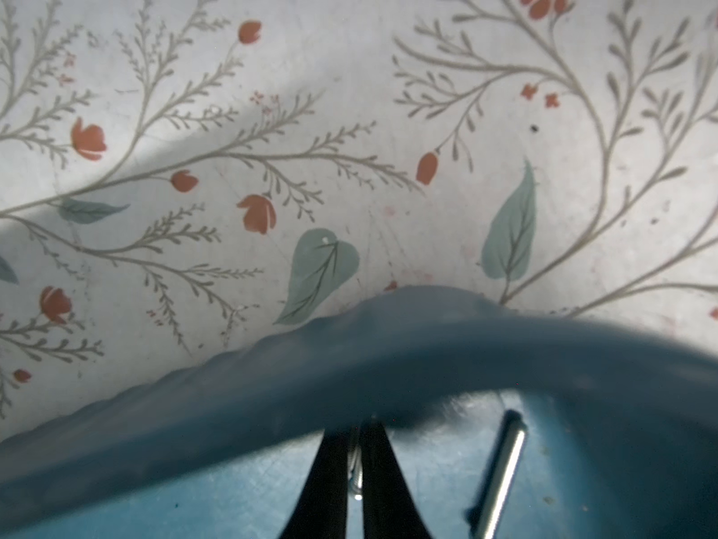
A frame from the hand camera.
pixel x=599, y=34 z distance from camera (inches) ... 3.2
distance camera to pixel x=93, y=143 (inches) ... 3.7
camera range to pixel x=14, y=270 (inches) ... 4.1
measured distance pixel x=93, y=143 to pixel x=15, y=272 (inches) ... 2.1
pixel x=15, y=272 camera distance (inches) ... 4.1
